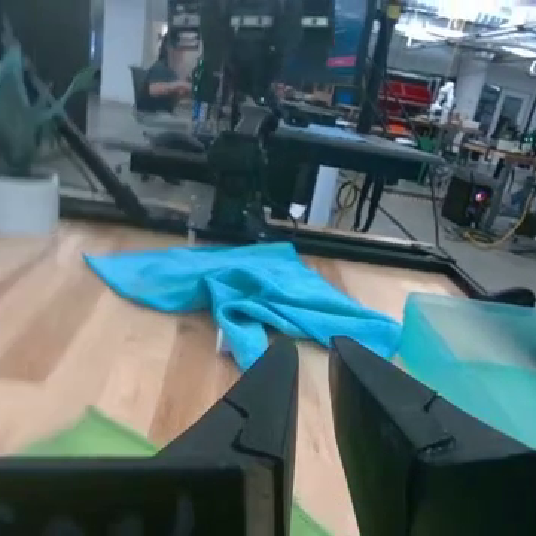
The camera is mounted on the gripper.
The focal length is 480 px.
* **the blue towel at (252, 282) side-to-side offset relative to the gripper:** 24 mm to the left
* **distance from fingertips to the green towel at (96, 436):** 261 mm
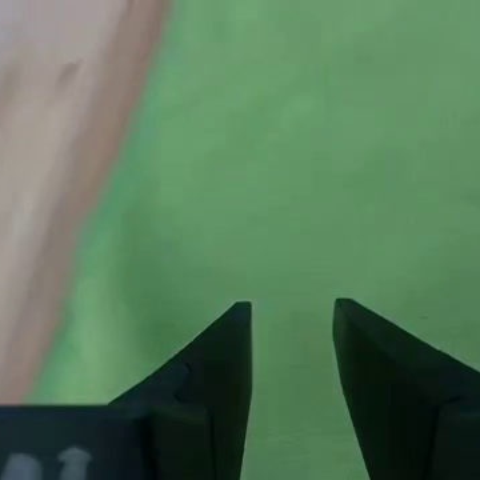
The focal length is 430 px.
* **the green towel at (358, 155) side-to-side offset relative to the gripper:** 28 mm to the right
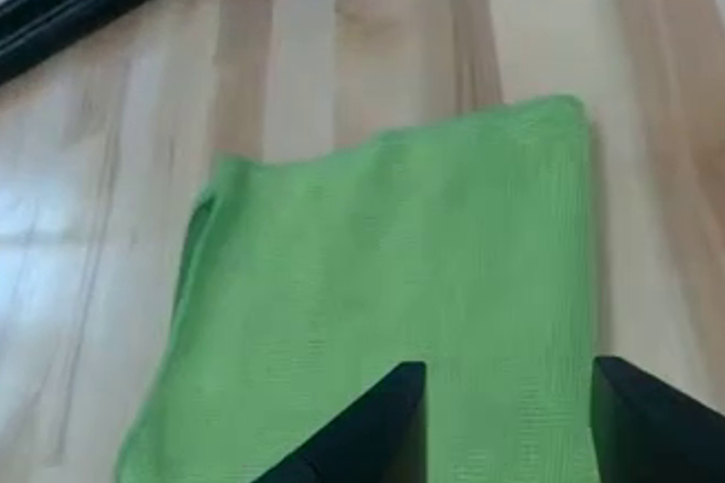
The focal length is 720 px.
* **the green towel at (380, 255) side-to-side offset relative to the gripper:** 35 mm to the left
